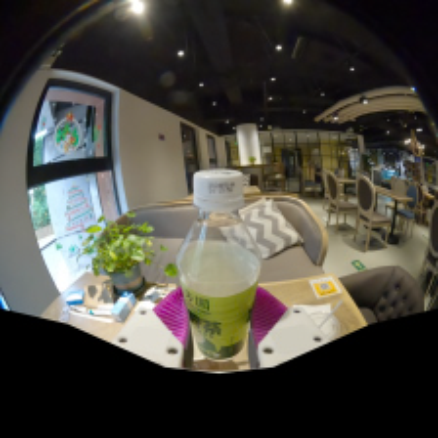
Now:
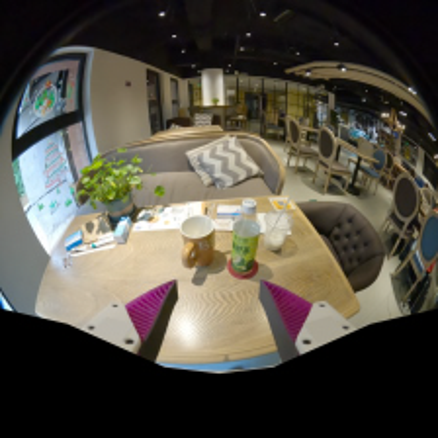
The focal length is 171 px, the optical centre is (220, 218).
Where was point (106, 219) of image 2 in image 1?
[110, 289]
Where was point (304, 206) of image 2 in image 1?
[348, 281]
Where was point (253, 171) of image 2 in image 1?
[292, 239]
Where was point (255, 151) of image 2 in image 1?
[294, 215]
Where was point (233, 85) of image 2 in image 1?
[268, 141]
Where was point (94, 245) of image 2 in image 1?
[92, 312]
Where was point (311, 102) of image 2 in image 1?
[344, 150]
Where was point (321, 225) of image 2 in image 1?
[366, 298]
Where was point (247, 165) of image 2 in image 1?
[285, 232]
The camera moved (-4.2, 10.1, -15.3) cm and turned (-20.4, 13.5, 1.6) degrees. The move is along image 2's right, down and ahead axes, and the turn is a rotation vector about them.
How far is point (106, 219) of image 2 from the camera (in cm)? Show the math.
In image 1: (110, 289)
Lens distortion: too large to triangulate
Estimated depth ≈ 61.4 cm
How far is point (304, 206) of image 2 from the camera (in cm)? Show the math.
In image 1: (348, 281)
Lens distortion: too large to triangulate
Estimated depth ≈ 90.1 cm
